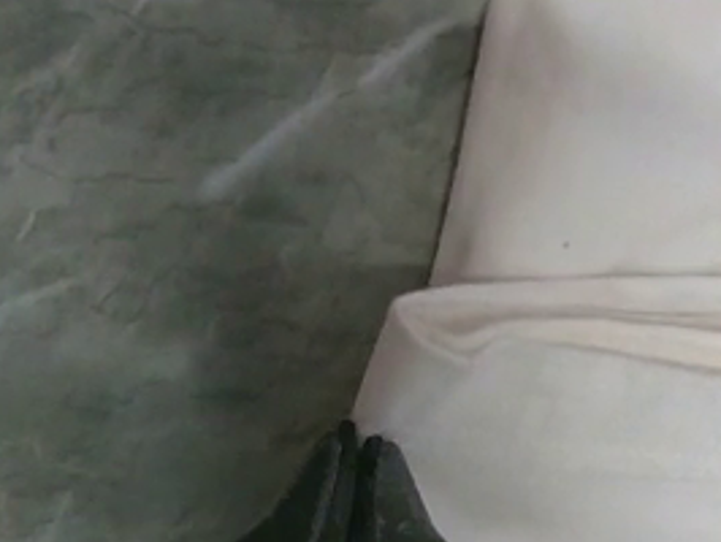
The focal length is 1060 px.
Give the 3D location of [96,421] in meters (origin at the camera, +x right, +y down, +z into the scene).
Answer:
(-0.040, 0.023, 0.162)

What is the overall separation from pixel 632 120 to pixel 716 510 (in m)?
0.073

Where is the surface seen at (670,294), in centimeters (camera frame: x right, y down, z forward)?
(5.3, 0.4, 17.8)

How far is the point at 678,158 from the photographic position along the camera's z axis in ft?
0.574

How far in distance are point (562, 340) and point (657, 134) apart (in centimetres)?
3.7

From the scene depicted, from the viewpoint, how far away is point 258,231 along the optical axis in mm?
163

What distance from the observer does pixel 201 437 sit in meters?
0.168

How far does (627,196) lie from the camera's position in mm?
174

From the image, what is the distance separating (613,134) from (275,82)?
55mm

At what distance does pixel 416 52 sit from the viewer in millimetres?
164

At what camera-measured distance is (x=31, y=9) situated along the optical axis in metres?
0.146

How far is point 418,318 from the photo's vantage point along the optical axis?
0.556 ft

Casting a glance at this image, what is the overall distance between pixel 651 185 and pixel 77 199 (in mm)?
91

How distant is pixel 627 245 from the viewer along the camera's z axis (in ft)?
0.577

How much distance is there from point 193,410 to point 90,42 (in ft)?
0.187

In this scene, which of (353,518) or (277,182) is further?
(277,182)

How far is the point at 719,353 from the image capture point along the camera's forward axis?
0.583ft

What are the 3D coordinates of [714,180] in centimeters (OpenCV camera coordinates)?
(6.0, -1.5, 17.8)

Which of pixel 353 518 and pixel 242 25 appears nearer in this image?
pixel 353 518
